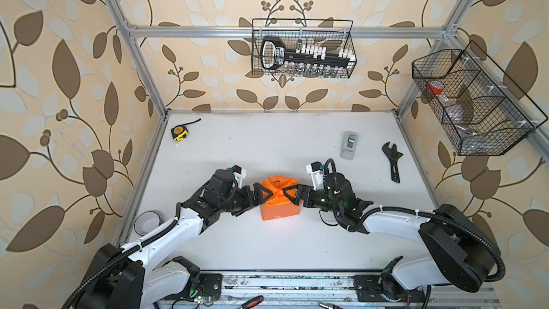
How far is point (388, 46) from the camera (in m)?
0.98
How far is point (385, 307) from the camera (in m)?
0.72
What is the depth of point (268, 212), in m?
0.90
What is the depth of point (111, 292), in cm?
43.4
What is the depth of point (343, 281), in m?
0.77
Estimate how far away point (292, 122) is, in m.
1.20
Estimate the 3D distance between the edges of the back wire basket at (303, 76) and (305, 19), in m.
0.22
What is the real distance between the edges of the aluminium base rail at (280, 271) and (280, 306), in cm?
9.2
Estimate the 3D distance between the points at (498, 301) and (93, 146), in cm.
131.8
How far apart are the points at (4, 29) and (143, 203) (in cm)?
64.7
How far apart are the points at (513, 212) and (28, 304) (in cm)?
125.3
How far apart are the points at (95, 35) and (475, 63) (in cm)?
120.6
